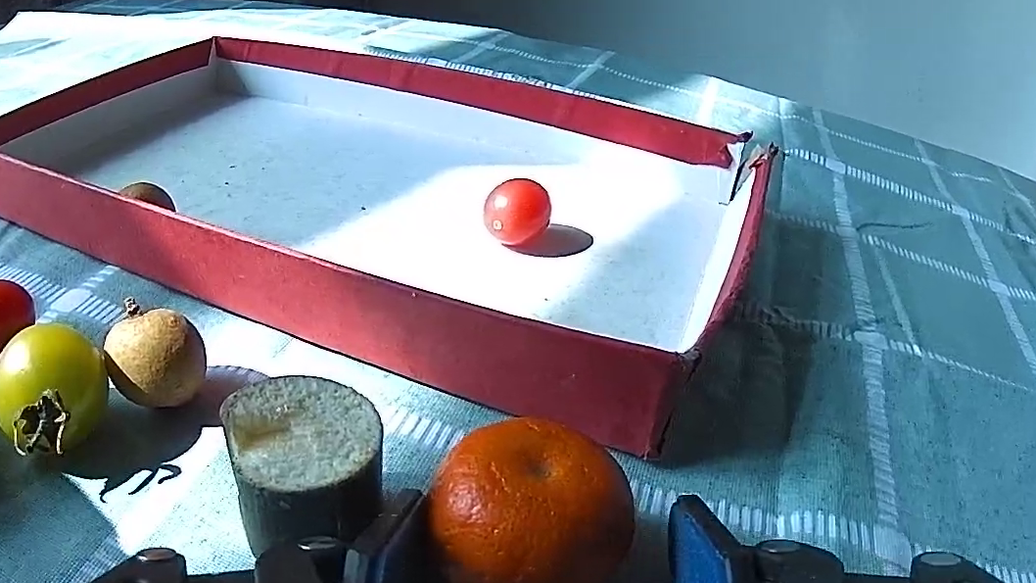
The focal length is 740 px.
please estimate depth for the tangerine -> ~0.140 metres
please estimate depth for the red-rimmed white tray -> ~0.306 metres
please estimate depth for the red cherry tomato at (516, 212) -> ~0.269 metres
